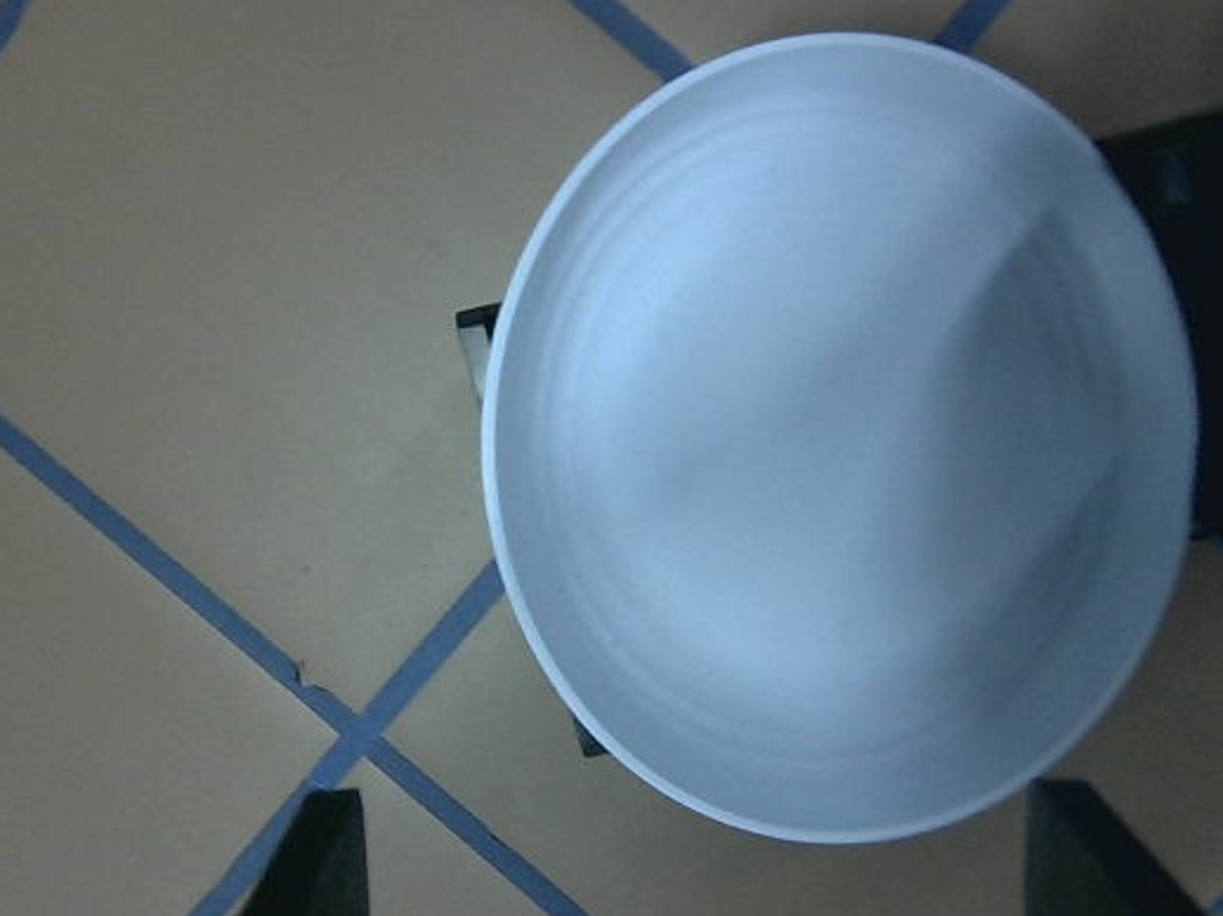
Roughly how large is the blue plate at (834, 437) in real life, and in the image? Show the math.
Actual size ≈ 19.7 cm
Edge pixels: (840, 34), (840, 843)
Size in pixels = 843 - 34 = 809 px
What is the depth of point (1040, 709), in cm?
29.2
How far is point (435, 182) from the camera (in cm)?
33.9
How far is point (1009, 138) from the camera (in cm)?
27.2
